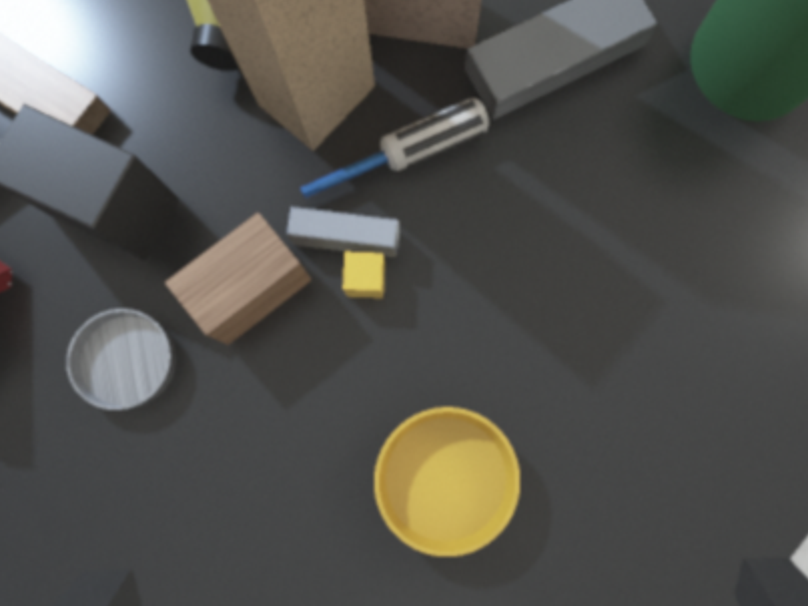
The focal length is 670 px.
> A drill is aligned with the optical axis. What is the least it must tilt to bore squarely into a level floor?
About 11°.
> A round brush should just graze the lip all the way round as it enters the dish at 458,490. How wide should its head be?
About 79 millimeters.
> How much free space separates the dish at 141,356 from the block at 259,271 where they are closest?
About 23 millimeters.
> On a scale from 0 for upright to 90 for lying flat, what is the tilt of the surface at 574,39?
About 90°.
